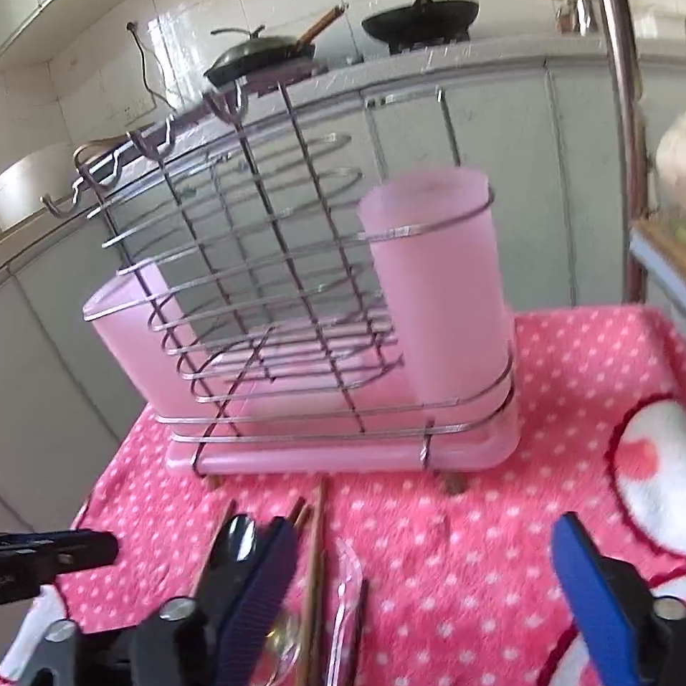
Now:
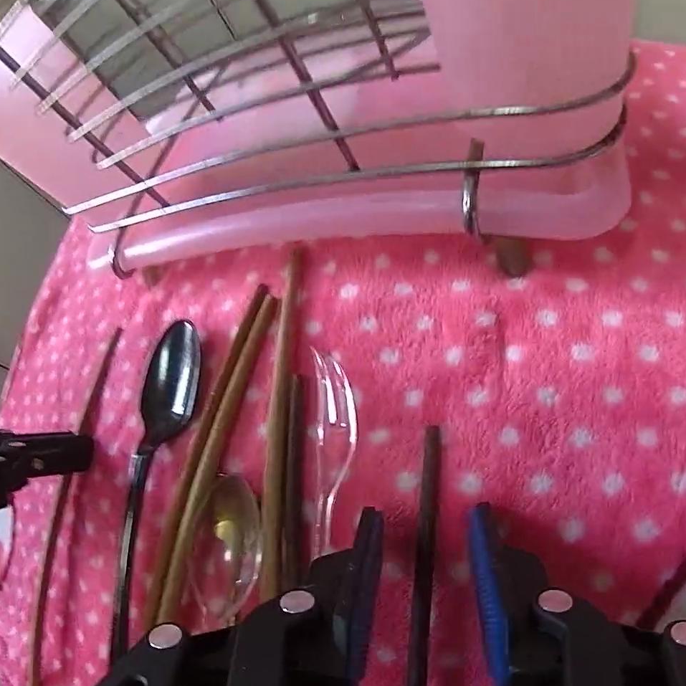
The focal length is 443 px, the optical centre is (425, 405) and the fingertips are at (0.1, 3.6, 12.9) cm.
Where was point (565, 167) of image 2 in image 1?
[479, 427]
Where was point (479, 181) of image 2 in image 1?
[431, 440]
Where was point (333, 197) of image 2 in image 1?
[347, 447]
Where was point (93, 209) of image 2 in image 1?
[179, 424]
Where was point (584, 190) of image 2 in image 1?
[490, 438]
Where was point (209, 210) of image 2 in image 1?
[265, 444]
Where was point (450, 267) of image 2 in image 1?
[418, 491]
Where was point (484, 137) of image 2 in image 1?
[434, 414]
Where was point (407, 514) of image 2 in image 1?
[389, 623]
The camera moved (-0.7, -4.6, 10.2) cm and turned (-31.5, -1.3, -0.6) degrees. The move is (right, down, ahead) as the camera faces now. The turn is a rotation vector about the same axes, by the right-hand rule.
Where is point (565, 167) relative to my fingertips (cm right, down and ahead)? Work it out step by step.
Match in image 1: (479, 427)
Lens distortion: too large to triangulate
Depth ≈ 11.3 cm
Right of the camera ≈ 4.2 cm
Down from the camera ≈ -7.1 cm
From the fingertips = (right, down, depth) - fingertips = (4.2, -7.1, 11.3) - (0.1, 3.6, 12.9) = (4.1, -10.7, -1.6) cm
Between the fingers? no
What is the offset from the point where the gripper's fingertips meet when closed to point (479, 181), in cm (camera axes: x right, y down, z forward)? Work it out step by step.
Match in image 1: (431, 440)
Lens distortion: too large to triangulate
Depth ≈ 12.1 cm
Right of the camera ≈ 1.7 cm
Down from the camera ≈ -6.8 cm
From the fingertips = (right, down, depth) - fingertips = (1.7, -6.8, 12.1) - (0.1, 3.6, 12.9) = (1.6, -10.4, -0.8) cm
Between the fingers? no
